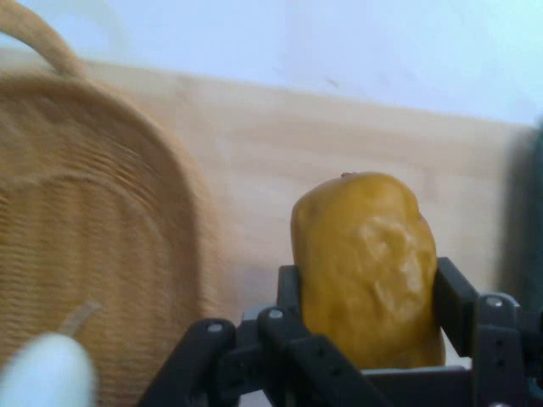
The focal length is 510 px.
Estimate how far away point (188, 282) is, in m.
0.34
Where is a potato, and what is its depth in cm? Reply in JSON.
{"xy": [369, 263], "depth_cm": 16.1}
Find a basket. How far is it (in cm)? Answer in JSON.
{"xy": [102, 246], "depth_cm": 35.9}
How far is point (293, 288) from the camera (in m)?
0.16
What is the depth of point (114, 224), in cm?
36.3
